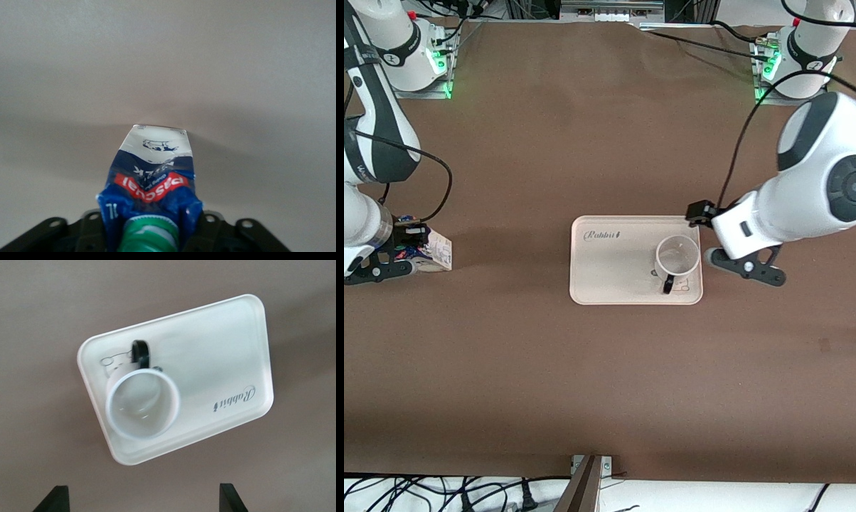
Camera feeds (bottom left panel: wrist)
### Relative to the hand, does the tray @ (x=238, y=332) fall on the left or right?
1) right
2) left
1)

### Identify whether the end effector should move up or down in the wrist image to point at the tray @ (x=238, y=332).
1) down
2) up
2)

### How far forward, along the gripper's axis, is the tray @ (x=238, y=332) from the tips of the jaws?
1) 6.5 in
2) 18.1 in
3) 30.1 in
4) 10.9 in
4)

